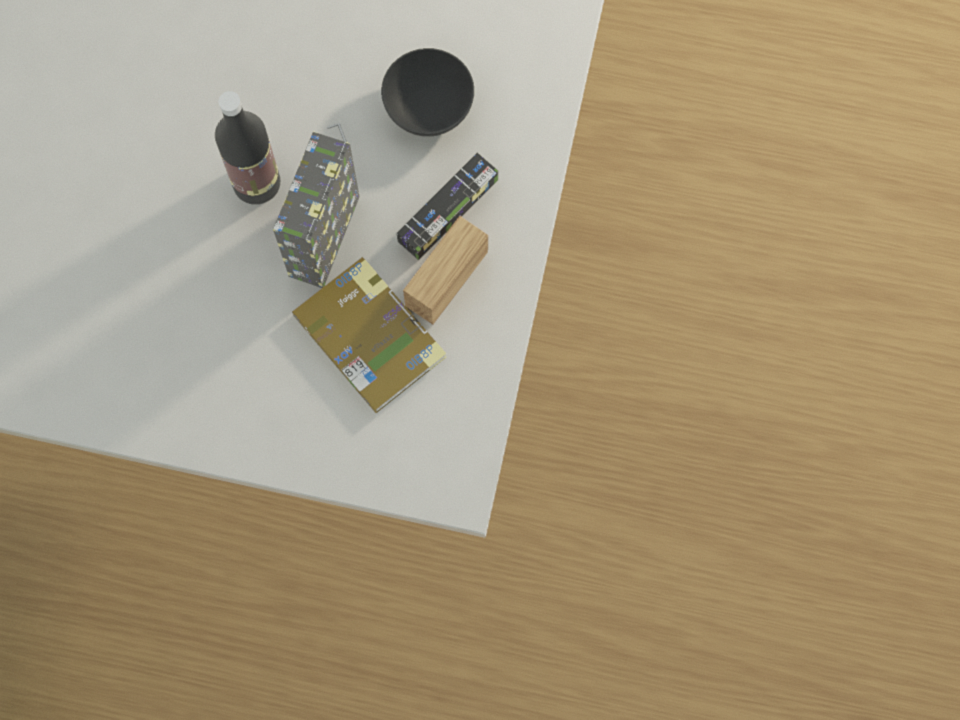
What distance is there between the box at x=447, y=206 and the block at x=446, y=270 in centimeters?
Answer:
I'd say 12 centimeters.
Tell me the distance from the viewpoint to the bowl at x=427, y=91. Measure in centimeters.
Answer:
268 centimeters from the camera.
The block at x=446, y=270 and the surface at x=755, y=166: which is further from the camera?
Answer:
I think the surface at x=755, y=166.
